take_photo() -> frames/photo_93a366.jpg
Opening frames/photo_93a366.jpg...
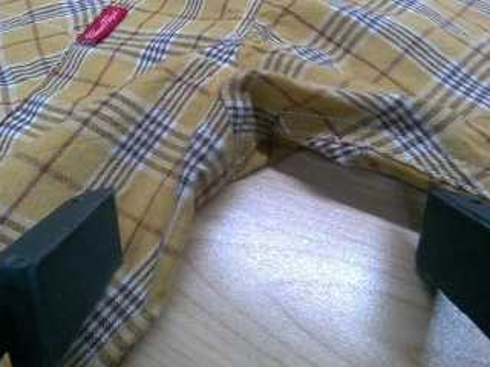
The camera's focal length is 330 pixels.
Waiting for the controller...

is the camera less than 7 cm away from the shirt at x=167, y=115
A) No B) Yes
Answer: A) No
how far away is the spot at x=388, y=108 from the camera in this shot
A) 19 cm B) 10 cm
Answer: B) 10 cm
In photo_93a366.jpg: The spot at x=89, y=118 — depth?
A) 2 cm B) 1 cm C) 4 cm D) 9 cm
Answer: D) 9 cm
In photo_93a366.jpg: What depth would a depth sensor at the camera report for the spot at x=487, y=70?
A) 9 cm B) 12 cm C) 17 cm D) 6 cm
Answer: B) 12 cm
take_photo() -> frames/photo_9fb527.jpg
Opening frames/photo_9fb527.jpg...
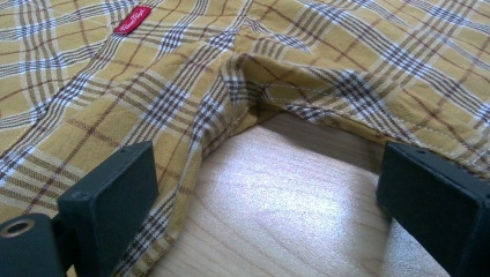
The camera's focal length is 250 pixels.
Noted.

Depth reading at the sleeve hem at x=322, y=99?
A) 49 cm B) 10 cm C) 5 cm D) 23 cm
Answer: B) 10 cm
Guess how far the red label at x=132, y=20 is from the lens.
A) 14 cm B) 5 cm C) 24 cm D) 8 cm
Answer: A) 14 cm
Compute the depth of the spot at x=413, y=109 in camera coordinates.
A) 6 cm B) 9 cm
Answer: B) 9 cm
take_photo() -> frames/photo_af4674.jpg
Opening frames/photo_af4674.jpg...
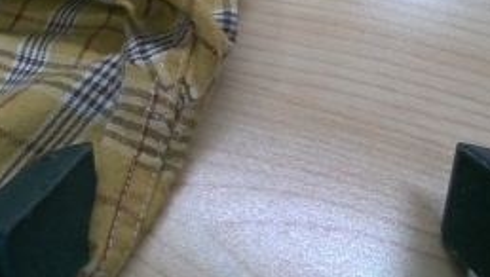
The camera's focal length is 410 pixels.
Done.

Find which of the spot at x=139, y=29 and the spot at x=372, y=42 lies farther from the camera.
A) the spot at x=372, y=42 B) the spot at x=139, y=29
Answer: A) the spot at x=372, y=42
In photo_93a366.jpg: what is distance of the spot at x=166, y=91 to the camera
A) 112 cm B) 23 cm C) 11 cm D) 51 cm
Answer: C) 11 cm
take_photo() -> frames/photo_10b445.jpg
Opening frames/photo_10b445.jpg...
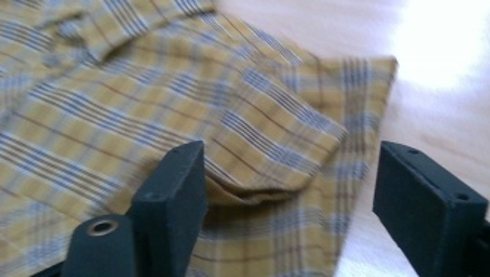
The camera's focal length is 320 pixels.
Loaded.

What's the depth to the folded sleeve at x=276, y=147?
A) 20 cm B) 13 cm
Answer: A) 20 cm
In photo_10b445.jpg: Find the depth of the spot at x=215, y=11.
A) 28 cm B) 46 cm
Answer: A) 28 cm
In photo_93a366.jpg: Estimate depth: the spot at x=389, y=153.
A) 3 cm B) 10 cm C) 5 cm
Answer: B) 10 cm
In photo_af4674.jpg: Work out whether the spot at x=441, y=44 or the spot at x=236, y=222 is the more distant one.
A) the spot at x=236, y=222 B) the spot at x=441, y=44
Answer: B) the spot at x=441, y=44
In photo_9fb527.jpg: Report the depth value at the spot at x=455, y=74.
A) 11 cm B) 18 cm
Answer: A) 11 cm
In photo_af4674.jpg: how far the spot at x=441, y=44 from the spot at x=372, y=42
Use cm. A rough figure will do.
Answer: 2 cm.
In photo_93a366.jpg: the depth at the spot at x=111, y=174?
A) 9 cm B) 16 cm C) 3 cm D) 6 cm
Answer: A) 9 cm
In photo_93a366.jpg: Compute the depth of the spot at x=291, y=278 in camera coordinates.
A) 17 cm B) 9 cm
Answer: B) 9 cm
